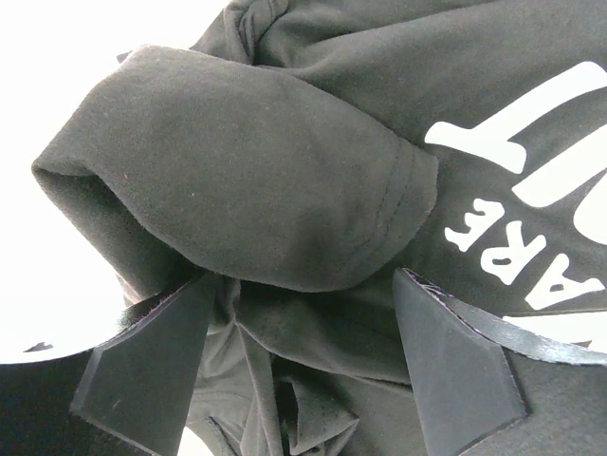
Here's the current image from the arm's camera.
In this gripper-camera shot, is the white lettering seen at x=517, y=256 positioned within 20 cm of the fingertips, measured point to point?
Yes.
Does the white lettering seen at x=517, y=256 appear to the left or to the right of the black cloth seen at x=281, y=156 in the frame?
Right.
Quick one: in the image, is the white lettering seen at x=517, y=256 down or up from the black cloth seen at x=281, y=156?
Down.
